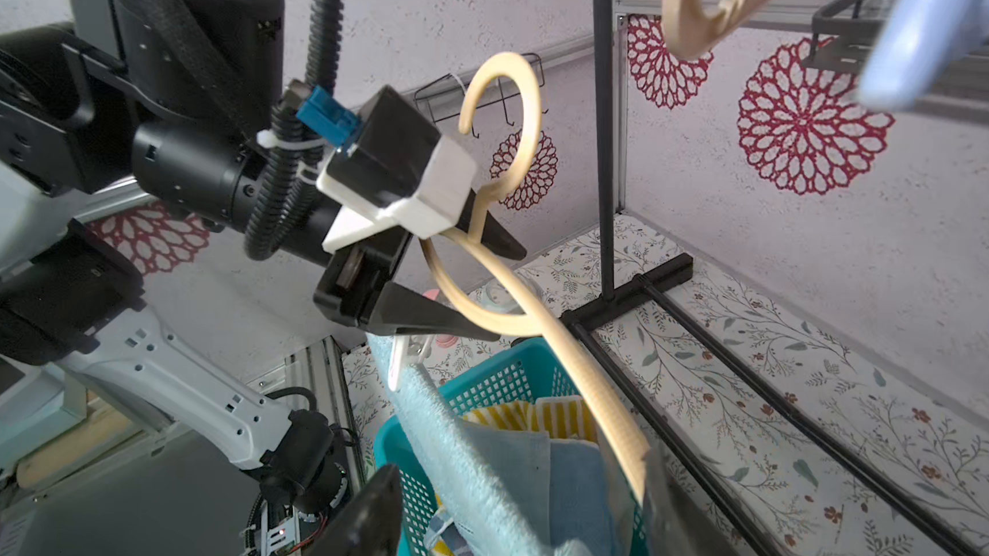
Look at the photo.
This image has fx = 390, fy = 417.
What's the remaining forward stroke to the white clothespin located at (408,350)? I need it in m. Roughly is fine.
About 0.14 m, forward only.
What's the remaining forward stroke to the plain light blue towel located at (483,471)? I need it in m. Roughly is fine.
About 0.08 m, forward only.
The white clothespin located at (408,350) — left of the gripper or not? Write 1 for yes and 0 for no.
1
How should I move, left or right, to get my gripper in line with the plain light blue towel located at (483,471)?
Left, as far as I can tell.
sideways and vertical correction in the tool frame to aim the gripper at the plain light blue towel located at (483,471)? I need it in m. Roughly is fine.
The gripper should go 0.02 m to the left and 0.10 m down.
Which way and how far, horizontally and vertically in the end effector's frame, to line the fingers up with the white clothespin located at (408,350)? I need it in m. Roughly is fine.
The alignment correction needed for the white clothespin located at (408,350) in the gripper's frame is 0.08 m to the left and 0.07 m down.
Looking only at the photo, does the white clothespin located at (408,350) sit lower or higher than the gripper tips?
The white clothespin located at (408,350) is higher in the photo.
